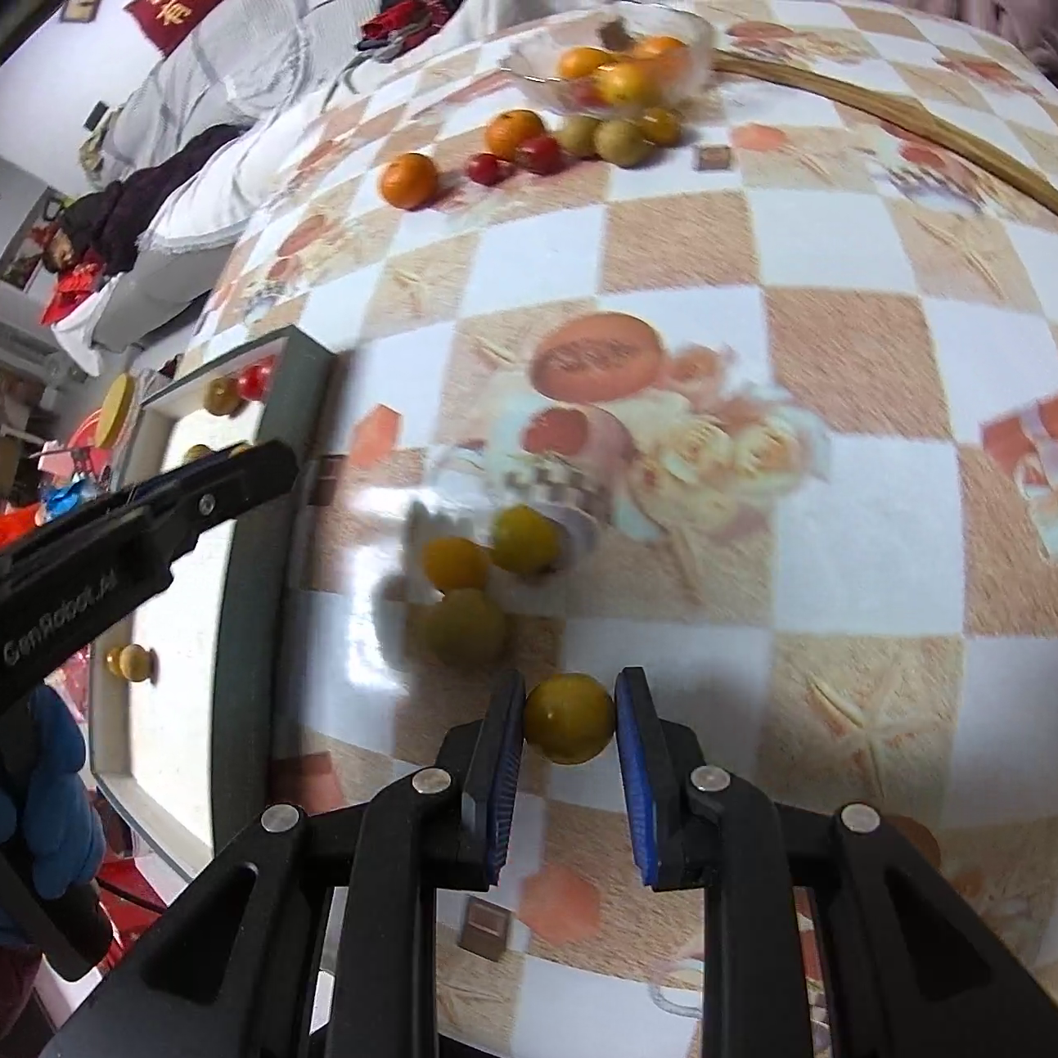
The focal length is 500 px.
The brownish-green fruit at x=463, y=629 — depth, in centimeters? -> approximately 15.5 cm
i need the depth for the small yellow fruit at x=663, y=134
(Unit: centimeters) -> approximately 18.2 cm
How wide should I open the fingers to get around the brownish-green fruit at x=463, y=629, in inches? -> approximately 1.0 in
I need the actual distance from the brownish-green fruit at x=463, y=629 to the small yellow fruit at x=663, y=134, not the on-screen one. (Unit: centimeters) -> approximately 25.0 cm
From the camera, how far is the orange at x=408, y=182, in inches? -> approximately 8.7 in
